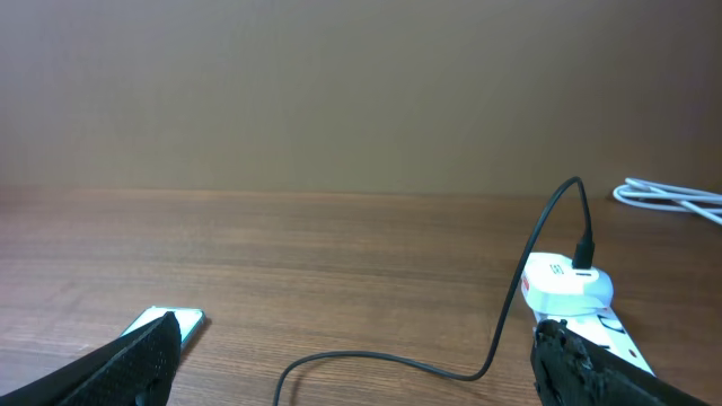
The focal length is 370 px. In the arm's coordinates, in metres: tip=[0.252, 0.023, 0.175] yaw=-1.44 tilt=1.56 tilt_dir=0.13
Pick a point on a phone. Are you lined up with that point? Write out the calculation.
Phone: at (188, 316)
Spot straight below the gripper: below the picture
Offset right in the picture ≈ -0.178 m
Offset up in the picture ≈ 0.211 m
Picture right, in the arm's axes = (cos(yaw), sin(yaw)) = (cos(-1.44), sin(-1.44)) = (0.130, -0.991)
Picture up, in the arm's axes = (-sin(yaw), cos(yaw)) = (0.991, 0.130)
Move = offset right × picture right + offset up × picture up = -0.178 × (0.130, -0.991) + 0.211 × (0.991, 0.130) = (0.186, 0.204) m
Goal = tip + move = (0.252, 0.023) + (0.186, 0.204) = (0.438, 0.227) m
Distance to move = √(0.186² + 0.204²) = 0.276 m
Lined up (within 0.02 m)? 0.276 ≥ 0.02, so no
